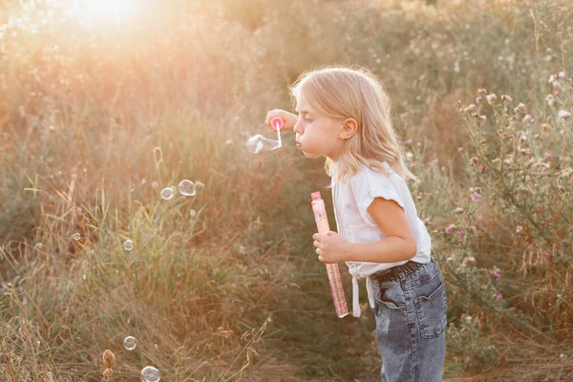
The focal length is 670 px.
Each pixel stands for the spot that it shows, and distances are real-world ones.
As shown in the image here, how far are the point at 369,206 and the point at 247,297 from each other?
183 centimetres

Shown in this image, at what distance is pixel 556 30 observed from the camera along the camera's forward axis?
5.04 metres

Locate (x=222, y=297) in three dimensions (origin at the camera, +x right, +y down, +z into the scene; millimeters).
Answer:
(-336, 564, 3564)

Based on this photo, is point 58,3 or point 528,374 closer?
point 528,374

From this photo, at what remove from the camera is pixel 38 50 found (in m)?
5.72

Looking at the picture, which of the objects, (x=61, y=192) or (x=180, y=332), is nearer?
(x=180, y=332)

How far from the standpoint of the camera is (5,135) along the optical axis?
4973 mm

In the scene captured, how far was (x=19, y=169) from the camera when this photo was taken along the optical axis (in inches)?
183

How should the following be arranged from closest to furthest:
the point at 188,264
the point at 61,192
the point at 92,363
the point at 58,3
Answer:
1. the point at 92,363
2. the point at 188,264
3. the point at 61,192
4. the point at 58,3

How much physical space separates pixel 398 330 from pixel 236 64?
4.88 meters

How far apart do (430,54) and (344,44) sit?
1366mm

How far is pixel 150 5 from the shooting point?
6.93m

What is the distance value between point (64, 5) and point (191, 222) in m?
3.20

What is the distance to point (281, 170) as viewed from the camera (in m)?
5.25

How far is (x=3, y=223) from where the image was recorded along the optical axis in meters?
4.28

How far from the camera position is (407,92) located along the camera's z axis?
677cm

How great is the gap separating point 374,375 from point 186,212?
1480 millimetres

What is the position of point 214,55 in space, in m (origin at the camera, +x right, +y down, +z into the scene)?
(-0.71, -1.34, 6.66)

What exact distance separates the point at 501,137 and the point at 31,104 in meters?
4.01

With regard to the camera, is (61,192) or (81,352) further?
(61,192)

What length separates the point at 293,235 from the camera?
4750 millimetres

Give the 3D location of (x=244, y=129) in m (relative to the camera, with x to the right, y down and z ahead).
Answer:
(-0.34, -0.49, 5.33)

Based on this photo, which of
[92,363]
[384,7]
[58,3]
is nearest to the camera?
[92,363]
